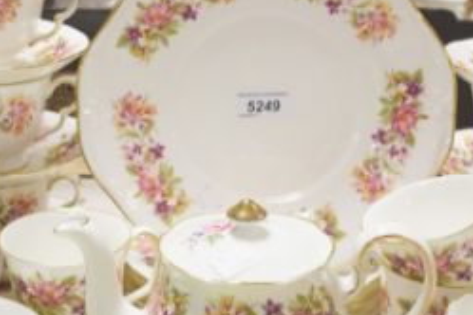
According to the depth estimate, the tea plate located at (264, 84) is 1.07 m from the camera.
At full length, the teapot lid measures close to 0.10 m.
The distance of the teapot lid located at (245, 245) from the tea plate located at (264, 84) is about 0.23 m.
